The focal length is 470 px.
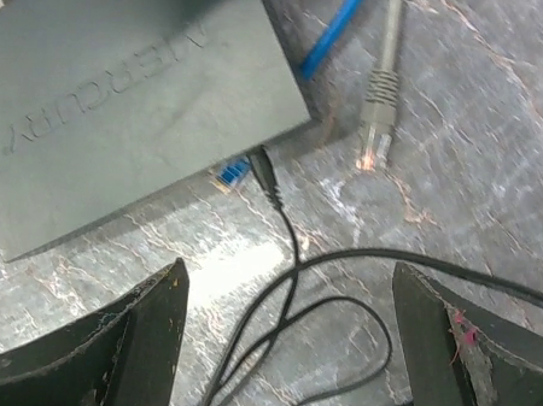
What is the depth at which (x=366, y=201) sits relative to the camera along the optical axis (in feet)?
0.702

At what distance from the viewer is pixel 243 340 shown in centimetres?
23.9

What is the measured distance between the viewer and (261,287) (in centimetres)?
23.2

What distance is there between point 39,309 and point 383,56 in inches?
8.70

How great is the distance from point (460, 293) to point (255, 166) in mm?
110

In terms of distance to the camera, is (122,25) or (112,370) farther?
(122,25)

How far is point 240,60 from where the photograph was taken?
18.3 centimetres

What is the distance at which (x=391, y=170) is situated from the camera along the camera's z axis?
20.9 centimetres

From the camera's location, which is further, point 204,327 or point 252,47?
point 204,327

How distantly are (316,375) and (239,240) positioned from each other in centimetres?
7.8

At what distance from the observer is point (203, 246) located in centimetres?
23.5

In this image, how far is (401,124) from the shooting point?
0.673ft

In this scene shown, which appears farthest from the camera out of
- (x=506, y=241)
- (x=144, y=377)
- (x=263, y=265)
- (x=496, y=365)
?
(x=263, y=265)

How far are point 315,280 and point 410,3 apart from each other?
0.130m

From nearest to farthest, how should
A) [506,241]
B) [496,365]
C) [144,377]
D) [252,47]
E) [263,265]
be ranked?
[496,365] < [144,377] < [252,47] < [506,241] < [263,265]

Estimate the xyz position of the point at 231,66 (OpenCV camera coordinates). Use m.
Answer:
(-0.015, -0.053, 0.185)

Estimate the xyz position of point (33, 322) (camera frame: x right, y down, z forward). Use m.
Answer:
(-0.131, 0.066, 0.264)

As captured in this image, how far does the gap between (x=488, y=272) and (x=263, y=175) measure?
11.1cm

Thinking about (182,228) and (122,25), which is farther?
(182,228)

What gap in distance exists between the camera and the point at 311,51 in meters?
0.199

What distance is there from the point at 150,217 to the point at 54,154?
0.053m

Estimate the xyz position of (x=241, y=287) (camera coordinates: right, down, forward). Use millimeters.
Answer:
(-14, 42, 234)

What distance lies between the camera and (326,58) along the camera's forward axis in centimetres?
20.8
